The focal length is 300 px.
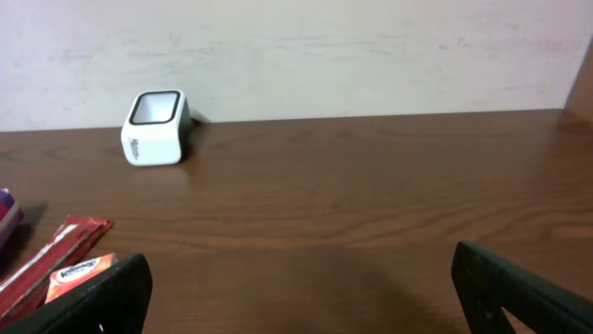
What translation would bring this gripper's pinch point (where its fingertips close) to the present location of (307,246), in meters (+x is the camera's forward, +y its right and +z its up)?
(0.229, 0.015, -0.052)

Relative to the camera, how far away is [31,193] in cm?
42.9

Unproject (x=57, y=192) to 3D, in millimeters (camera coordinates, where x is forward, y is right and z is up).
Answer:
(428, -339, -39)

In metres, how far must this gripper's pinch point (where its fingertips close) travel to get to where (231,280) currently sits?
0.217

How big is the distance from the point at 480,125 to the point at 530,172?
0.158 metres

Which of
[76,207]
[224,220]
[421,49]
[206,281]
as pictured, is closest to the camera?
[206,281]

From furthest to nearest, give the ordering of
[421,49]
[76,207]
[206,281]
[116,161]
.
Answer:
[421,49]
[116,161]
[76,207]
[206,281]

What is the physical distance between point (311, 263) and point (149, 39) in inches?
19.18

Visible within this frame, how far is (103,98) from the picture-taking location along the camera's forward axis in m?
0.593

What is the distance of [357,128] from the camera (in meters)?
0.567

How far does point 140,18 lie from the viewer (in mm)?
520

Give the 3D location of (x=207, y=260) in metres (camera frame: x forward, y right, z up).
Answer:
(0.313, -0.090, -0.099)

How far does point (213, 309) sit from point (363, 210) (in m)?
0.201

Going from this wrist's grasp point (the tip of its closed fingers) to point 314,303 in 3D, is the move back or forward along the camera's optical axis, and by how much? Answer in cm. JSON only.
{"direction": "forward", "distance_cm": 17.0}

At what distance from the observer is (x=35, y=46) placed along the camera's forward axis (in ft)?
1.784

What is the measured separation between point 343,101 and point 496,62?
292mm

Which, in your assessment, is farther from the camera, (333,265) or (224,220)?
(224,220)

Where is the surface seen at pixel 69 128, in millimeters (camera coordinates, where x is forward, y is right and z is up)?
(626, -471, 78)

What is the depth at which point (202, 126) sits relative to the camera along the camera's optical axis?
606 millimetres

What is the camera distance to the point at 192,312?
263 millimetres

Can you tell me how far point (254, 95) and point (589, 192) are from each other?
52.9 centimetres

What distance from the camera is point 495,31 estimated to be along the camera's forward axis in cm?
53.1

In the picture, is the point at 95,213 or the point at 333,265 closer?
the point at 333,265

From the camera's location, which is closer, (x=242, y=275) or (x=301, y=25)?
(x=242, y=275)

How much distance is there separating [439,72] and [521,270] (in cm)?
58.0

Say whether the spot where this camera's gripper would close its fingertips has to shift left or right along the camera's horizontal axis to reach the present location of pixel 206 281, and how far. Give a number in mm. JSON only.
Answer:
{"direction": "left", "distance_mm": 84}

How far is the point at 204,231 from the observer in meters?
0.349
